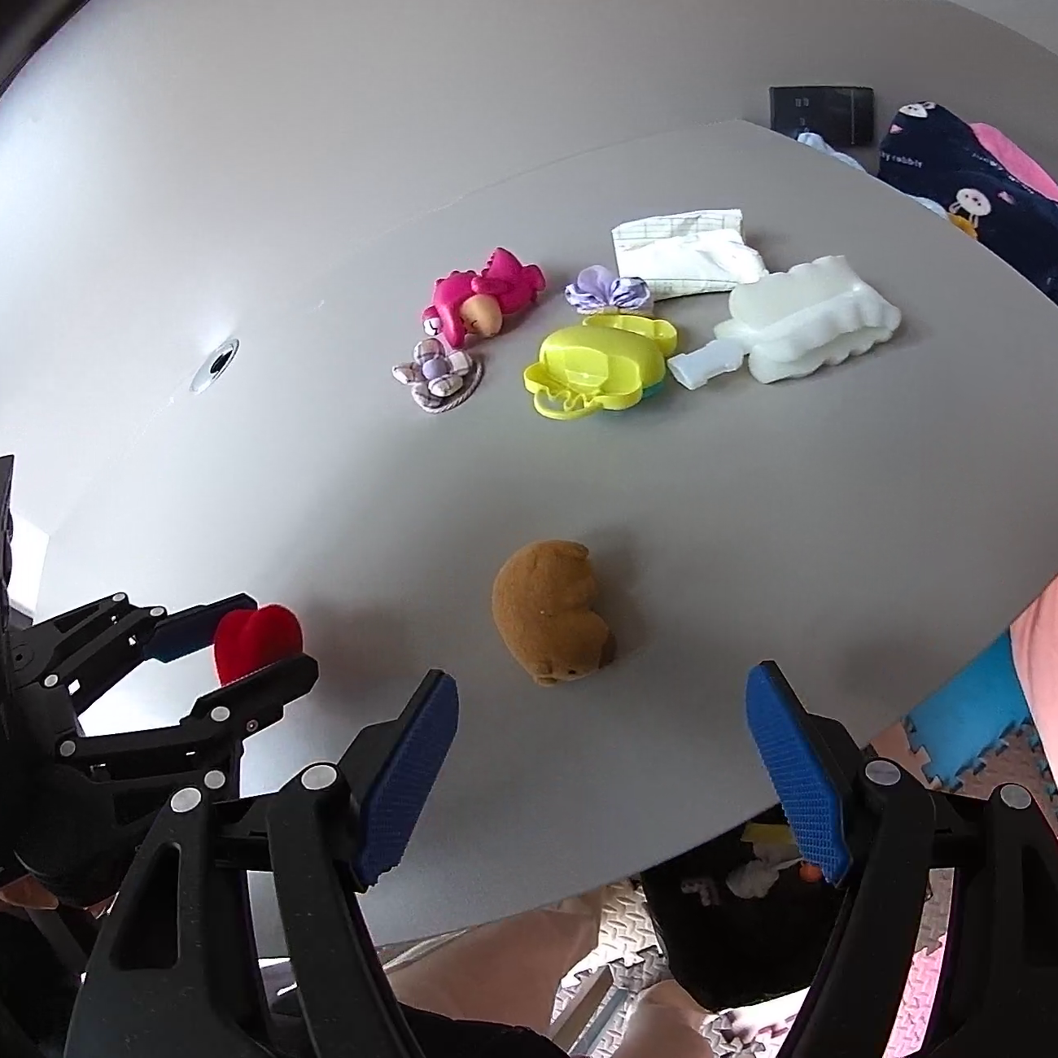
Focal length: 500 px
1. Should I tell a person facing the camera to turn to their right from the brown plush located at column 544, row 589 to find the red heart located at column 250, row 640?
Yes.
2. Facing the camera, which way do I nudge the red heart located at column 250, row 640 so it gets nearer the brown plush located at column 544, row 589, my right or left?
Left.
3. Ranking the objects by how close they appear to the image's bottom edge, closest first, does the red heart located at column 250, row 640 rank above the white foam toy located at column 797, row 321?
Yes.
4. Reading the image from its top edge downward, does the brown plush located at column 544, row 589 come before the white foam toy located at column 797, row 321?
No.
